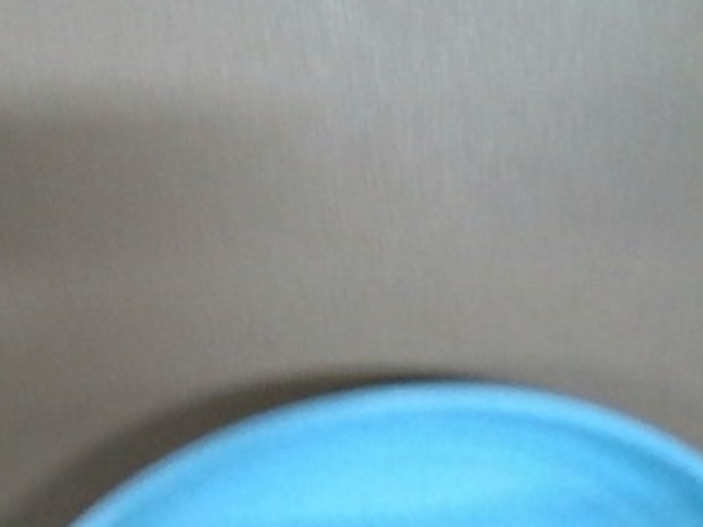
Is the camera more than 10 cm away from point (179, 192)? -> Yes.
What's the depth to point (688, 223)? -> 21.2 cm.
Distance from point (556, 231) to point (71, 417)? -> 10.4 cm.
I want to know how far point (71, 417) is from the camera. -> 19.5 cm.
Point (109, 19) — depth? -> 18.6 cm.
